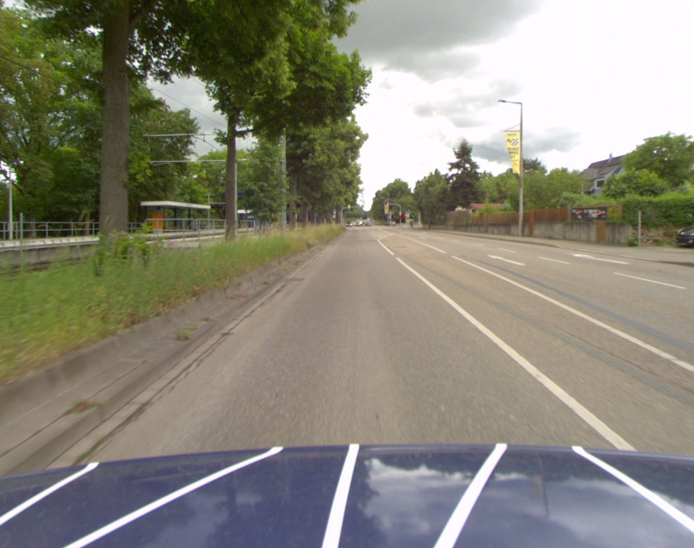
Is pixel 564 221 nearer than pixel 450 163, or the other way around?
pixel 564 221

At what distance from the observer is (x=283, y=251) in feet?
51.9

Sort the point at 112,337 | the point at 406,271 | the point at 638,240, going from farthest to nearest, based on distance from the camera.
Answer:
the point at 638,240 → the point at 406,271 → the point at 112,337

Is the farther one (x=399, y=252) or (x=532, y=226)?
(x=532, y=226)

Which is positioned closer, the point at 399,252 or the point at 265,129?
the point at 265,129

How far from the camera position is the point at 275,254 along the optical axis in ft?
47.6

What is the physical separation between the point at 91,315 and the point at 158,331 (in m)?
0.81

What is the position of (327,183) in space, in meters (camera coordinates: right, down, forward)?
(-1.90, -8.63, 40.61)

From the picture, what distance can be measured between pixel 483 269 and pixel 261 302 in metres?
8.26

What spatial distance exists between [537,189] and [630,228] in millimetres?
20631

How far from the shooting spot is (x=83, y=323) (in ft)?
15.9

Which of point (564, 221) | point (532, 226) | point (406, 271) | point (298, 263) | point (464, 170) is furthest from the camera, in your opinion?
point (464, 170)

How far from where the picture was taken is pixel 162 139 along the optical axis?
33.2m

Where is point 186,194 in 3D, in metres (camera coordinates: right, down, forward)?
(-22.17, -10.99, 59.56)

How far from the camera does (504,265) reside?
15.8 metres

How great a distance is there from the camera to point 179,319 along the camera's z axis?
6333mm

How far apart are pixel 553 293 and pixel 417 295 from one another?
2978 mm

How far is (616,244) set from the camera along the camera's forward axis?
2288cm

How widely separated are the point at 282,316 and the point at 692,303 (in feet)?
25.5

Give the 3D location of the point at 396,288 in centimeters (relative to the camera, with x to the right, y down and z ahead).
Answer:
(125, 34, 1093)

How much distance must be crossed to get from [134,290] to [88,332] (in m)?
0.75

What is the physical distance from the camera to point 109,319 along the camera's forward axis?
4.68 metres

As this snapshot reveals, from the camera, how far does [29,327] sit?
4.90m
